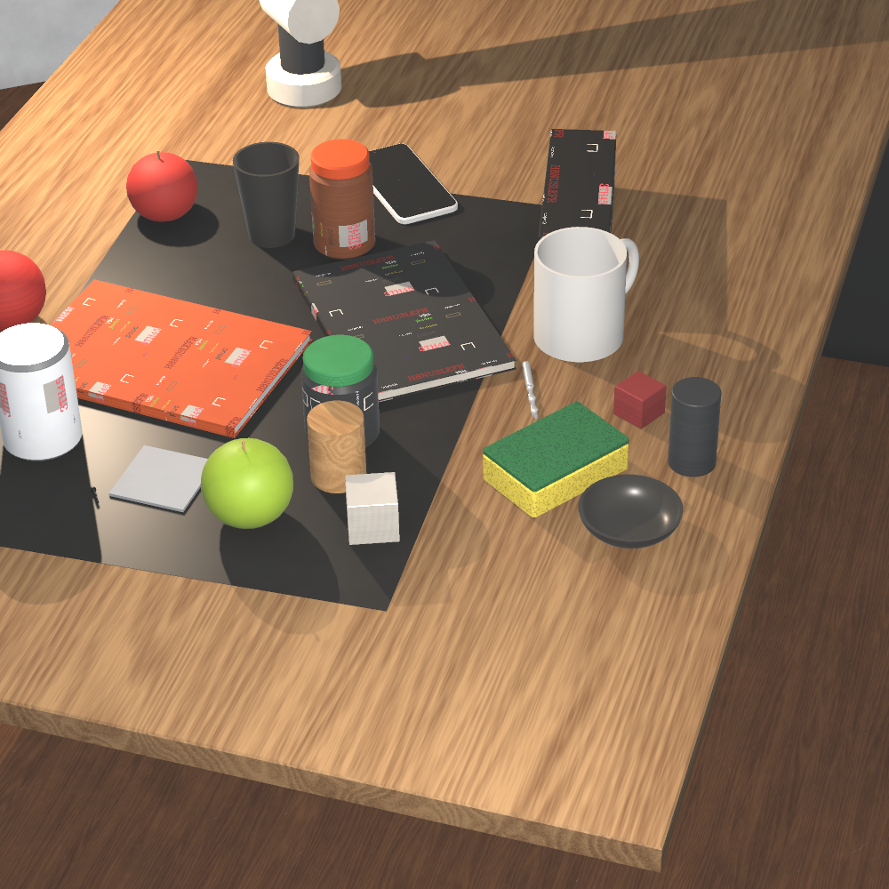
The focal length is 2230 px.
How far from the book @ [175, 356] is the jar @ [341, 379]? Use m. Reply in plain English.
The distance separating the jar @ [341, 379] and the book @ [175, 356] is roughly 0.24 m.

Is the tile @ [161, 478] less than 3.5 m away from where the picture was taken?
Yes

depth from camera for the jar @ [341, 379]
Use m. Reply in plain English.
Along the camera's viewing axis, the jar @ [341, 379] is 2.01 m out.

